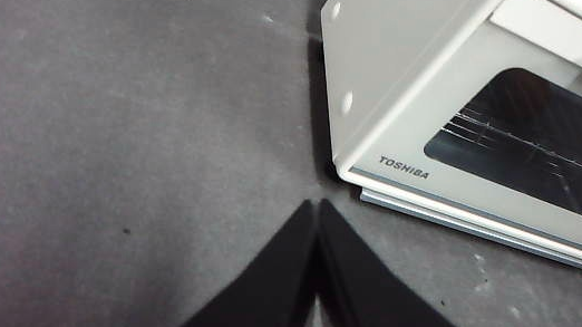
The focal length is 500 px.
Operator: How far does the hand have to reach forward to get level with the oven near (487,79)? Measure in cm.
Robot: 17.4 cm
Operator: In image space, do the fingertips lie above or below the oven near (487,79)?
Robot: below
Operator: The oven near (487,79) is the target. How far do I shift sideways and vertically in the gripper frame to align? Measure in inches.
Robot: 3.9 in to the right, 1.0 in down
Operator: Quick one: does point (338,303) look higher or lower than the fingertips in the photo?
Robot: lower
